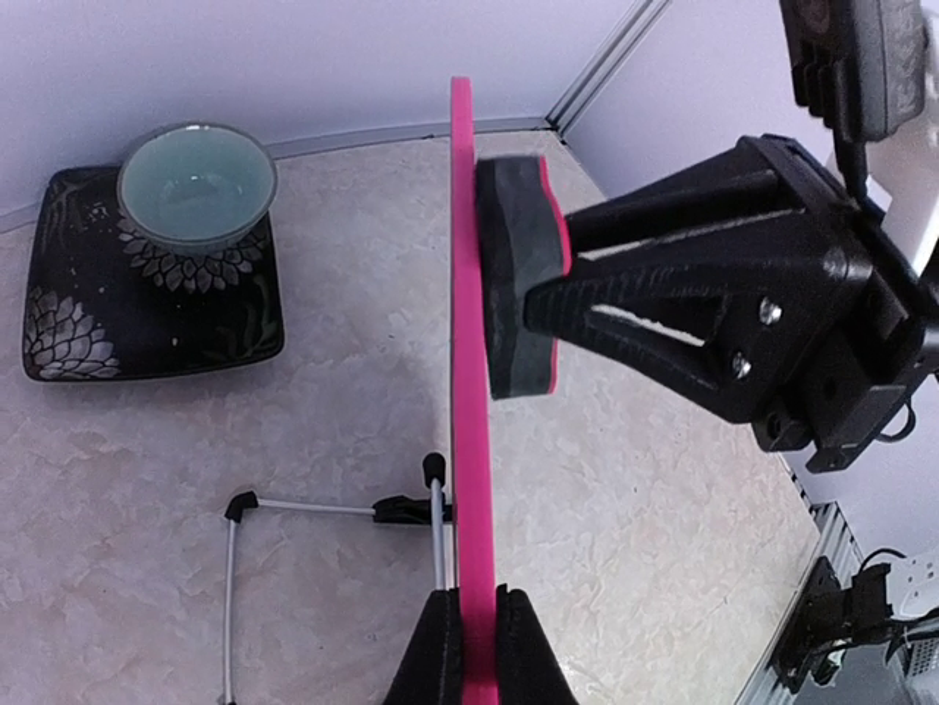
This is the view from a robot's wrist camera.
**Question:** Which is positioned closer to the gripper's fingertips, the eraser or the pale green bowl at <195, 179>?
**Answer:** The eraser

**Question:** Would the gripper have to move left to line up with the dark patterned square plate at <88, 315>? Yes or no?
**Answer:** Yes

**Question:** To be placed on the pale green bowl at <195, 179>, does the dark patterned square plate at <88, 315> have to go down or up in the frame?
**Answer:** Up

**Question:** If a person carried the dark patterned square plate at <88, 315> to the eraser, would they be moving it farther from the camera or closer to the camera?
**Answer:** Closer

